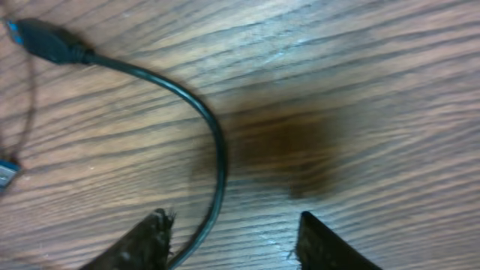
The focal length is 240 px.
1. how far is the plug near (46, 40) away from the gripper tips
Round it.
It's 12 cm.
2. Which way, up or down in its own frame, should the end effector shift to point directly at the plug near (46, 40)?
It's up in the gripper's frame.
